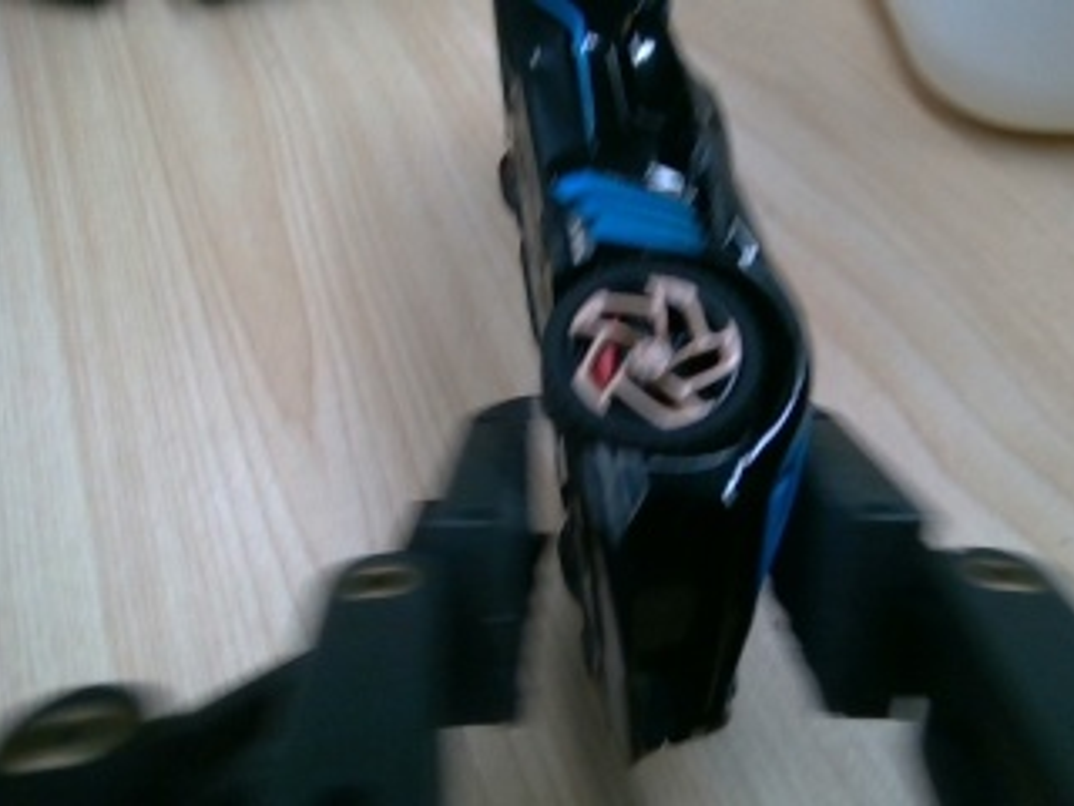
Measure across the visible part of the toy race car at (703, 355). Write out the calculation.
True size ≈ 2.5 cm
Opposite edges: (542, 381), (804, 340)
Apparent size = √((804 - 542)² + (381 - 340)²) = 265 px
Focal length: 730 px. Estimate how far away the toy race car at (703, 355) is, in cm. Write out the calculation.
Distance = focal length · true size / apparent size = 730 · 2.5 / 265 = 6.9 cm
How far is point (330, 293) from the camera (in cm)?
15.3
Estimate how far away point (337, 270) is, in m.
0.16
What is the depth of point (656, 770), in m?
0.11
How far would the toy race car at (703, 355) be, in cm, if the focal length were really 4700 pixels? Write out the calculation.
Distance = focal length · true size / apparent size = 4700 · 2.5 / 265 = 44.3 cm
